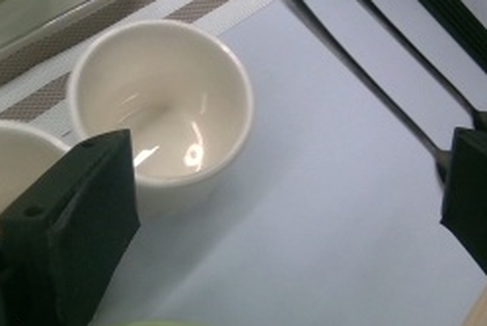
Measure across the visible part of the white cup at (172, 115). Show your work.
Physical span ≈ 6.2 cm
Opposite edges: (106, 32), (218, 174)
Apparent span = √((218 − 106)² + (174 − 32)²) = 181 px
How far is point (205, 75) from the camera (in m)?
0.172
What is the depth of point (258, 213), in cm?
20.6
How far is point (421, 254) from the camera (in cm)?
22.0
